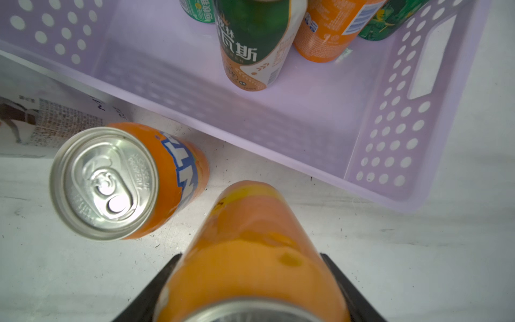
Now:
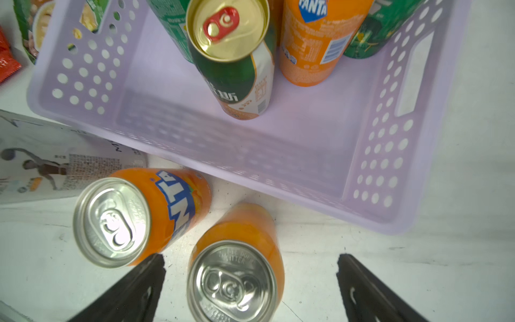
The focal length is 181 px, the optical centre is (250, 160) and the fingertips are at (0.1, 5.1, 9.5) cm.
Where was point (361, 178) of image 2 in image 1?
[366, 160]
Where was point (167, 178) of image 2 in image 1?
[172, 140]
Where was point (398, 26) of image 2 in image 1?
[416, 10]
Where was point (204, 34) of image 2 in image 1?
out of view
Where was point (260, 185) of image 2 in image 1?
[273, 153]
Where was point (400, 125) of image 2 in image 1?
[414, 107]
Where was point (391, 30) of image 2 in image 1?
[409, 12]
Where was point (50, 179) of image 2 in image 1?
[12, 127]
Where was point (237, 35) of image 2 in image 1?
out of view
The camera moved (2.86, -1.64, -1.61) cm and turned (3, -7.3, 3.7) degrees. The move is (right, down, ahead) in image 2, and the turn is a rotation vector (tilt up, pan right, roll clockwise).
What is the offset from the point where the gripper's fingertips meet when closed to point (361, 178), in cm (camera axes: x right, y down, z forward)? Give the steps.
In image 1: (366, 160)
Lens distortion: small
With the camera's turn undone = (366, 160) rotated by (-3, 7.3, -3.7) degrees = (402, 161)
Parallax in x = 402 - 361 = 41 px
Pixels from centre = 402 - 250 = 152 px
Depth = (focal length * move right - pixels from centre * move ahead) / parallax = (181 * 2.86 - 152 * (-1.61)) / 41 = (517.66 - (-244.72)) / 41 = 762.38 / 41 = 18.6 cm
Right of the camera = (x - centre x) * depth / focal length = (361 - 250) * 18.6 / 181 = 11.4 cm
Down from the camera = (y - centre y) * depth / focal length = (178 - 160) * 18.6 / 181 = 1.8 cm
Offset = (right, down, depth) - fingertips = (11.4, 1.8, 18.6) - (0.1, 5.1, 9.5) = (11.3, -3.3, 9.1) cm
Between the fingers? no
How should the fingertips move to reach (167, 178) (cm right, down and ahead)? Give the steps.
In image 1: (172, 140)
Lens distortion: small
With the camera's turn undone = (172, 140) rotated by (-3, 7.3, -3.7) degrees = (198, 154)
Parallax in x = 198 - 167 = 31 px
Pixels from centre = 198 - 250 = -52 px
Depth = (focal length * move right - pixels from centre * move ahead) / parallax = (181 * 2.86 - (-52) * (-1.61)) / 31 = (517.66 - 83.72) / 31 = 433.94 / 31 = 14.0 cm
Right of the camera = (x - centre x) * depth / focal length = (167 - 250) * 14.0 / 181 = -6.4 cm
Down from the camera = (y - centre y) * depth / focal length = (178 - 160) * 14.0 / 181 = 1.4 cm
Offset = (right, down, depth) - fingertips = (-6.4, 1.4, 14.0) - (0.1, 5.1, 9.5) = (-6.5, -3.7, 4.5) cm
Between the fingers? no
